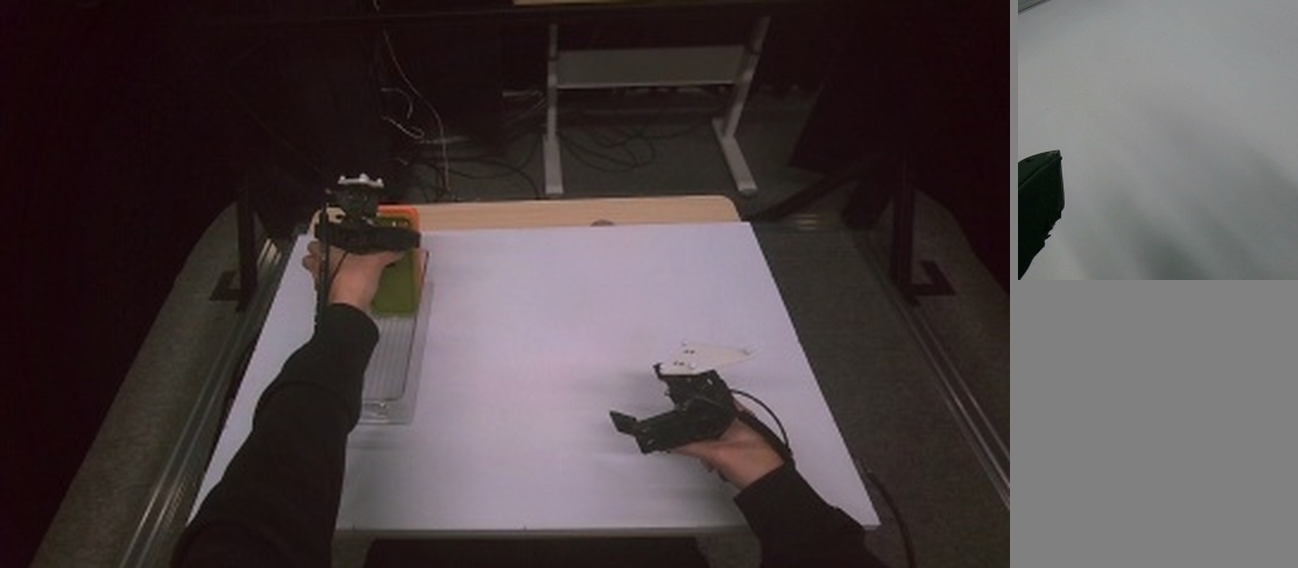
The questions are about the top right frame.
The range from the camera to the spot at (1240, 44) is 217 mm.
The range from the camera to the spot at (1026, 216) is 68 mm.
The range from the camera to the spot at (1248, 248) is 126 mm.
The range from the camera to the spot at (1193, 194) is 144 mm.
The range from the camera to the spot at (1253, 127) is 167 mm.
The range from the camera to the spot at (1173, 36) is 232 mm.
